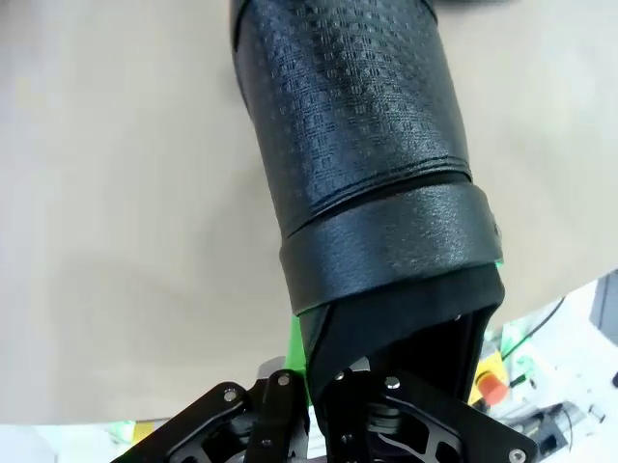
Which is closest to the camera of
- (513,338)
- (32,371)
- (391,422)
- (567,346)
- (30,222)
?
(391,422)

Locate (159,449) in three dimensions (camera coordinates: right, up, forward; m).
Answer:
(-0.041, -0.057, 0.076)

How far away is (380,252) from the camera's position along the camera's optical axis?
0.092 meters

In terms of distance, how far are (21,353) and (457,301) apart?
36.2cm

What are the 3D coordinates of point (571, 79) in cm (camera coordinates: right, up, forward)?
(23.5, 14.3, 23.1)

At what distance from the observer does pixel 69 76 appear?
175 millimetres

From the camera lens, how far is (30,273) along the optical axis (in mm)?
217

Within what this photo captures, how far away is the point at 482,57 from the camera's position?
21.5 cm

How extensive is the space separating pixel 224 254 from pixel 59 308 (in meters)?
0.154

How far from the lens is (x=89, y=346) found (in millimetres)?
248

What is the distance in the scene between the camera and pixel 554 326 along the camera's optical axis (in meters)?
0.458

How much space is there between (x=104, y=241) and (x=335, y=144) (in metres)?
0.200

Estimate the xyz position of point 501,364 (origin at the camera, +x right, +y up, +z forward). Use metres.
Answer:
(0.283, -0.189, 0.445)

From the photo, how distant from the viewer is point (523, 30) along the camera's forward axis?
21.0 centimetres

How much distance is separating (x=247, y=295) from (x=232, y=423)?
164 millimetres

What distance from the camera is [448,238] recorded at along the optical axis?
9.1cm

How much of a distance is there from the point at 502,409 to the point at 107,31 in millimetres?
798

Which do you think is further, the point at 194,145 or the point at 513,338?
the point at 513,338

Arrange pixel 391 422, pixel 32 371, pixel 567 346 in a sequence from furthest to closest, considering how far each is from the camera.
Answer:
pixel 567 346, pixel 32 371, pixel 391 422

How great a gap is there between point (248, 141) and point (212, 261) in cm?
8.8

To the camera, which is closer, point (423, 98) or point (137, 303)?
point (423, 98)

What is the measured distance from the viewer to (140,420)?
28.3 centimetres

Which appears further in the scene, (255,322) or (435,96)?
(255,322)
